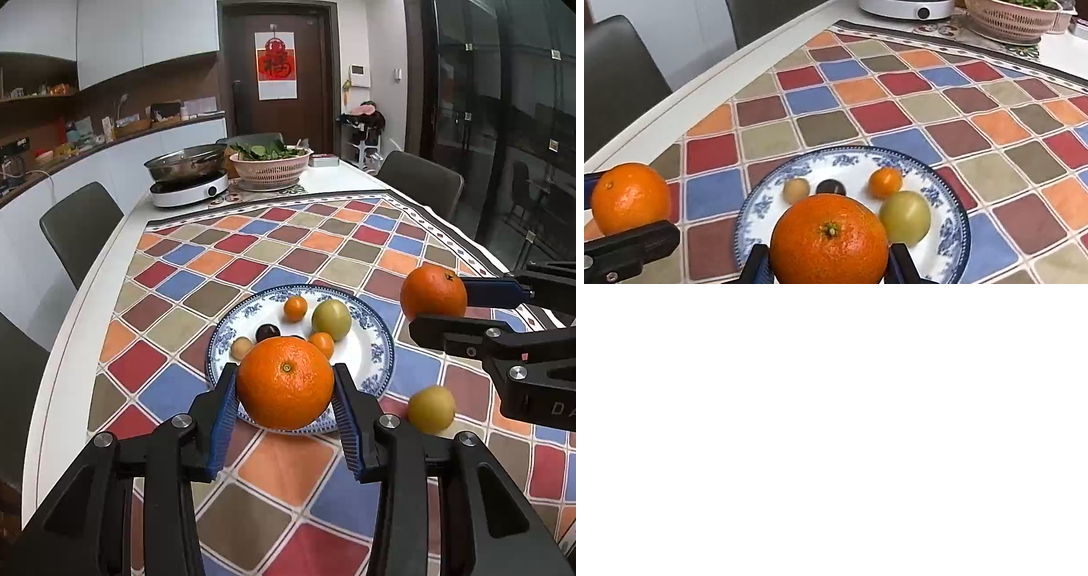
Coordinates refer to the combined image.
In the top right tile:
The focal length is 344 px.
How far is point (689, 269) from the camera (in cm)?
29.2
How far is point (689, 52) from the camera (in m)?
1.093
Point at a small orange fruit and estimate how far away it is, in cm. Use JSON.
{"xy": [886, 182], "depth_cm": 33.0}
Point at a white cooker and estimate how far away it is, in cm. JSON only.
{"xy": [907, 1], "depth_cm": 68.8}
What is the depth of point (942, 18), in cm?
77.5
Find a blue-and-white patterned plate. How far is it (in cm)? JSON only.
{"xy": [954, 223], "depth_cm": 30.2}
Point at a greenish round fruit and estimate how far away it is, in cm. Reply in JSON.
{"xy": [905, 217], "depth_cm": 28.0}
